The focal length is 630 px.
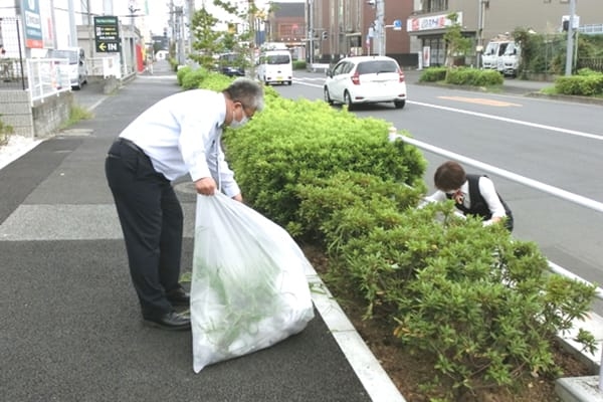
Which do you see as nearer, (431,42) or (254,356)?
(254,356)

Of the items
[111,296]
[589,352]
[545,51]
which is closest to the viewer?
[589,352]

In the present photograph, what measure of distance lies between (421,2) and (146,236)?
5500 cm

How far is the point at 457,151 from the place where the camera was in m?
11.2

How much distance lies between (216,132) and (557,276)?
1.90 metres

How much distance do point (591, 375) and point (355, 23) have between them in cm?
7012

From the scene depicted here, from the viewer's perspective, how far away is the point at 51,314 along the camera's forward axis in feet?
12.9

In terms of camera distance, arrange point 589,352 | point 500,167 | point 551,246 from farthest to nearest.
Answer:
point 500,167 → point 551,246 → point 589,352

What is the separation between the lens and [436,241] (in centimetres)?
339

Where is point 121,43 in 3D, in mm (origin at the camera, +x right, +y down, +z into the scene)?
(-11158, -9728, 39062)

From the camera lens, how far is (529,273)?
123 inches

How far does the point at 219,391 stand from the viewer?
9.93 feet

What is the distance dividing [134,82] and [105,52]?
2.59 metres

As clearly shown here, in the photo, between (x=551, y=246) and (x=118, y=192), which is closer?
(x=118, y=192)

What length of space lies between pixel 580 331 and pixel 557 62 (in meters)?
33.4

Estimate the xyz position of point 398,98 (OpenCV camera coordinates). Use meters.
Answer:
(3.01, -3.17, 19.62)

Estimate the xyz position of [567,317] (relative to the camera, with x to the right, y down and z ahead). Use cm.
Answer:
(125, 54, 296)

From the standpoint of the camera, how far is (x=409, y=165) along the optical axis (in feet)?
18.6

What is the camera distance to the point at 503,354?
2752 millimetres

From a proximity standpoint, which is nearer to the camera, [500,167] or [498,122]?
[500,167]

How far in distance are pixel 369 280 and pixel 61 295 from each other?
2177mm

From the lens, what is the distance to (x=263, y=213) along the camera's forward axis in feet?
19.2

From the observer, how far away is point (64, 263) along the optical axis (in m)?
4.90
